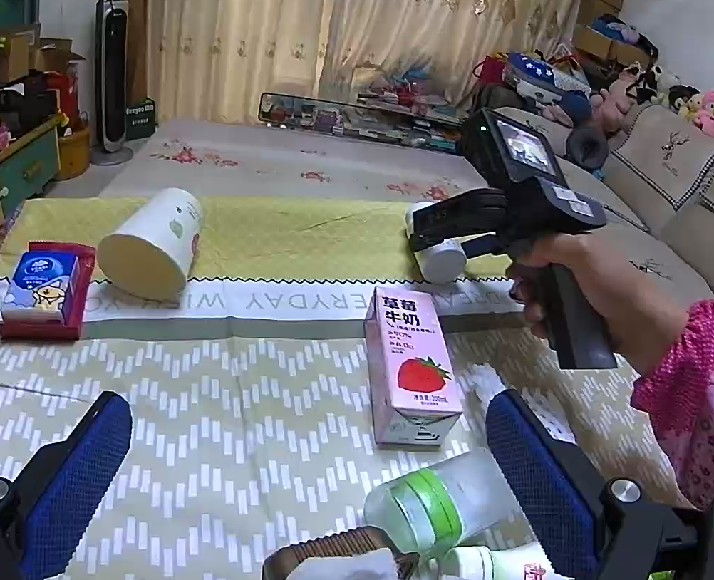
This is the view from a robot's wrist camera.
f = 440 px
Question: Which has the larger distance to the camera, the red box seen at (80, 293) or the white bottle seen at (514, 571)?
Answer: red box

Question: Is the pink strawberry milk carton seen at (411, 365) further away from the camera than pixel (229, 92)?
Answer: No

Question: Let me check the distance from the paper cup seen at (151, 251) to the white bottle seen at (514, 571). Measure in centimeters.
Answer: 31.5

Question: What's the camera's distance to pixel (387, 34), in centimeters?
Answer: 248.4

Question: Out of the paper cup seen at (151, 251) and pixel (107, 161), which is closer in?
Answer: paper cup seen at (151, 251)

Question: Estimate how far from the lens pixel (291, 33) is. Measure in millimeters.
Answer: 2430

